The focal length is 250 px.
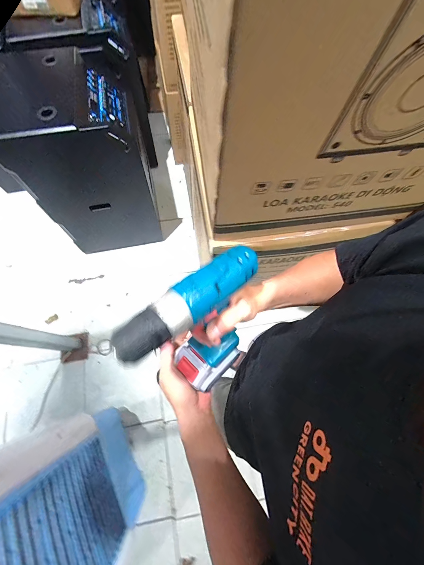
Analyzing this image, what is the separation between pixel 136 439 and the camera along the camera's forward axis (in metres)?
1.264

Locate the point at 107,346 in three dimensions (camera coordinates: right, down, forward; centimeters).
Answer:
(-60.8, 36.5, 141.1)

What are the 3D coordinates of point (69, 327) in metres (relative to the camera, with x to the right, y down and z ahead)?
(-0.844, 0.261, 1.424)

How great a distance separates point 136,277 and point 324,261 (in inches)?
52.58

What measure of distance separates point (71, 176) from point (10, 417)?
1.283m

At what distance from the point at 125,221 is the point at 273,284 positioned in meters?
1.198

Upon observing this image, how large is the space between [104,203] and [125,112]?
16.86 inches

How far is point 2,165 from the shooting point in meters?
0.873

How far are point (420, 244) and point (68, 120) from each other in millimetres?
1054

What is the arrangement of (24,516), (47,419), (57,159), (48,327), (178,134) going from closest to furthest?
(24,516) → (57,159) → (47,419) → (48,327) → (178,134)

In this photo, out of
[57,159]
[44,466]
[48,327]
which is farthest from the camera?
[48,327]

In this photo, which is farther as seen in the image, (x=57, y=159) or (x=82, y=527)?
(x=57, y=159)

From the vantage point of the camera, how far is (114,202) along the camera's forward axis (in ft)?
3.931

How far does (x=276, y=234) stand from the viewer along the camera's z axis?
693mm

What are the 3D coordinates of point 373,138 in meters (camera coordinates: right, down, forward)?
(0.258, -0.233, 0.395)

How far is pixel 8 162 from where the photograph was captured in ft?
2.867

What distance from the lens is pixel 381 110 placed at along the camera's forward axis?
0.351 meters

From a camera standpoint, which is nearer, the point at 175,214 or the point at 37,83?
the point at 37,83

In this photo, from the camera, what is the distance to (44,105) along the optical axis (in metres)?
0.808

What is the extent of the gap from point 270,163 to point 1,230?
75.52 inches

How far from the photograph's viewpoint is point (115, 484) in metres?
0.807

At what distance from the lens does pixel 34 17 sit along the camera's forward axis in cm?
94.1

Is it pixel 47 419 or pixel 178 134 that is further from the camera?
pixel 178 134
